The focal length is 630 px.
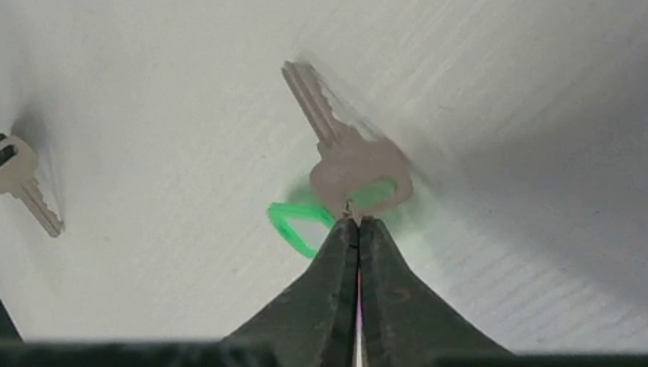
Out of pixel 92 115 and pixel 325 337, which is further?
pixel 92 115

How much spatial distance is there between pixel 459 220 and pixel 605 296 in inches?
1.55

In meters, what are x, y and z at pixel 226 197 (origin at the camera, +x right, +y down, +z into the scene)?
(-0.034, 0.005, 0.222)

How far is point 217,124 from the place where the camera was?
214 millimetres

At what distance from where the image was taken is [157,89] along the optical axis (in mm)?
231

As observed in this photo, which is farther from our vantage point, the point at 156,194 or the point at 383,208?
the point at 156,194

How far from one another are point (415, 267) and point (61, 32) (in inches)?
7.16

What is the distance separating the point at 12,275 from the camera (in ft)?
1.203

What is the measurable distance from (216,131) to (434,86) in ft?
0.288

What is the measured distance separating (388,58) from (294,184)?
55 millimetres

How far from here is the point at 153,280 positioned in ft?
0.881

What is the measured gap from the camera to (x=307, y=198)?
0.196m

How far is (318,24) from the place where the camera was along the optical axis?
0.573 feet

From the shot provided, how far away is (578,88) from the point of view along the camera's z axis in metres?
0.132

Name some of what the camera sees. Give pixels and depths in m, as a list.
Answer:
- silver key (337, 152): 0.178 m
- green tag (299, 227): 0.195 m

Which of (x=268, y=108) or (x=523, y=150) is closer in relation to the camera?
(x=523, y=150)

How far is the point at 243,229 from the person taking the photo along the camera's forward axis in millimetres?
220

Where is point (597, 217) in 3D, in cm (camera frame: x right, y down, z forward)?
(6.2, 0.8, 13.8)
